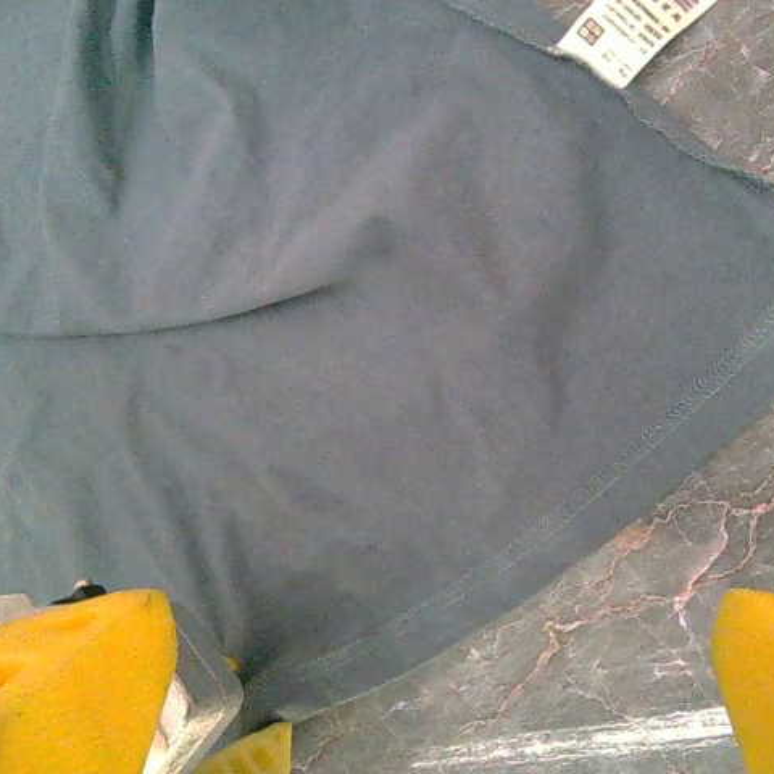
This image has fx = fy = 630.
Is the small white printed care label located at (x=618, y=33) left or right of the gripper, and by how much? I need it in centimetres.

6.4 centimetres right

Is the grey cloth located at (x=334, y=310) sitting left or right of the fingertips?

left

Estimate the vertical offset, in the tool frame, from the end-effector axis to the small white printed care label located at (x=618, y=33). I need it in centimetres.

8.7 centimetres up

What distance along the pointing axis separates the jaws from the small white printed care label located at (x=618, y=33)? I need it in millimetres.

191 millimetres

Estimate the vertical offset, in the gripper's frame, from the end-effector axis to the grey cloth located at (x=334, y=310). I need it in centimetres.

2.0 centimetres down

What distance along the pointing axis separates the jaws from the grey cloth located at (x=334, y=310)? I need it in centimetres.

19.3 centimetres

